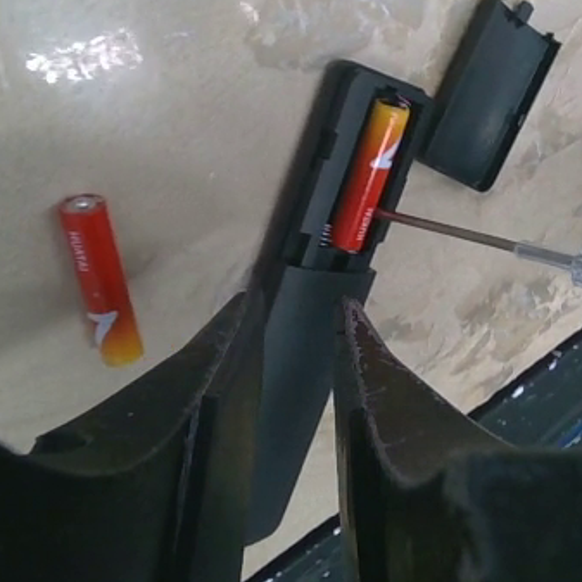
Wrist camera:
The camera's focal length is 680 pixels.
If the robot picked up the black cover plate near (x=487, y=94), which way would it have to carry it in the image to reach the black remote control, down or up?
down
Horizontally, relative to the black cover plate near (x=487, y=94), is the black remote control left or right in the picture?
left
